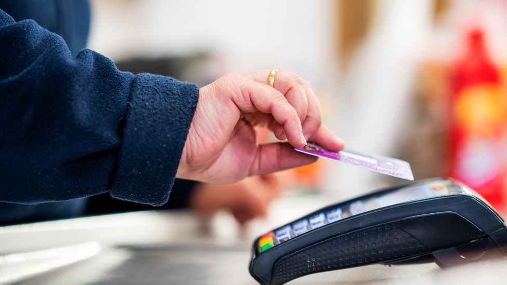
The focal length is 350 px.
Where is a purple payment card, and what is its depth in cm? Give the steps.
Position in the image: (363, 160)
Endpoints: (294, 148), (411, 171)
Apparent size = √((411 − 294)² + (171 − 148)²) = 119 px
Physical size ≈ 7.8 cm
Depth = focal length × physical size / apparent size = 350 × 7.8 / 119 = 22.9 cm
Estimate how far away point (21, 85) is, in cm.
17.4
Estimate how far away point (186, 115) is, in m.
0.200
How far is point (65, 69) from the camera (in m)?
0.179
